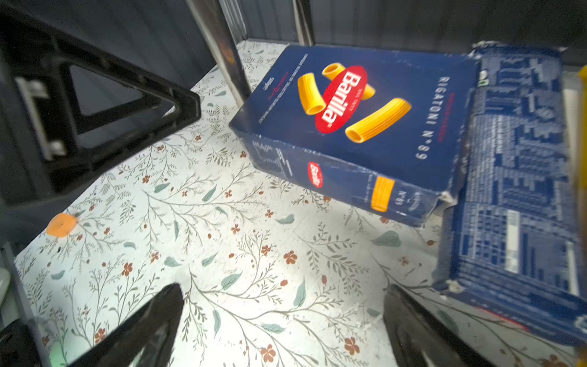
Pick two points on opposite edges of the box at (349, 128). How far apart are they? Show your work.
Actual size ≈ 20.4 cm
Edge pixels: (237, 113), (466, 144)
Size in pixels = √((466 - 237)² + (144 - 113)²) = 231 px
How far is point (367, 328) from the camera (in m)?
0.21
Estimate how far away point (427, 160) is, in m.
0.15
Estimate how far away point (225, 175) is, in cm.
36.8
